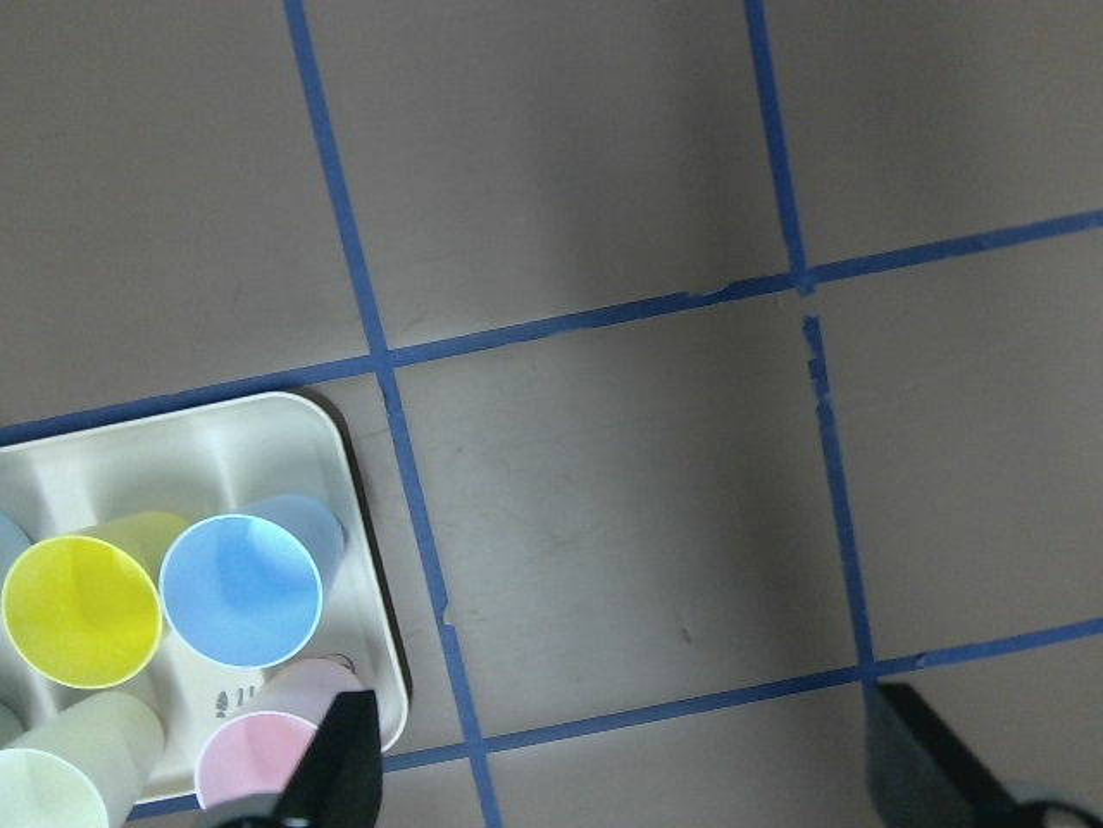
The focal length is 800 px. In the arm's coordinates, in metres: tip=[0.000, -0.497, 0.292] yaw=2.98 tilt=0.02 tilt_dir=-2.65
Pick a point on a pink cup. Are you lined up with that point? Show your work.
Pink cup: pixel (250, 758)
Where the gripper would land: (574, 463)
Offset right in the picture: about -0.165 m
Offset up in the picture: about -0.132 m
Picture right, in the arm's axes = (cos(yaw), sin(yaw)) = (cos(2.98), sin(2.98)) = (-0.987, 0.161)
Picture up, in the arm's axes = (-sin(yaw), cos(yaw)) = (-0.161, -0.987)
Move = offset right * picture right + offset up * picture up = -0.165 * (-0.987, 0.161) + (-0.132) * (-0.161, -0.987) = (0.184, 0.104) m
New position = tip + move = (0.000, -0.497) + (0.184, 0.104) = (0.184, -0.393) m
Length of the move = sqrt(0.184^2 + 0.104^2) = 0.211 m
Lined up (within 0.02 m)? 0.211 >= 0.02, so no
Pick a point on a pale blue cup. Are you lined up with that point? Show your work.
Pale blue cup: pixel (247, 577)
Where the gripper would land: (574, 463)
Offset right in the picture: about -0.183 m
Offset up in the picture: about -0.056 m
Picture right, in the arm's axes = (cos(yaw), sin(yaw)) = (cos(2.98), sin(2.98)) = (-0.987, 0.161)
Picture up, in the arm's axes = (-sin(yaw), cos(yaw)) = (-0.161, -0.987)
Move = offset right * picture right + offset up * picture up = -0.183 * (-0.987, 0.161) + (-0.056) * (-0.161, -0.987) = (0.190, 0.026) m
New position = tip + move = (0.000, -0.497) + (0.190, 0.026) = (0.190, -0.471) m
Length of the move = sqrt(0.190^2 + 0.026^2) = 0.192 m
Lined up (within 0.02 m)? 0.192 >= 0.02, so no
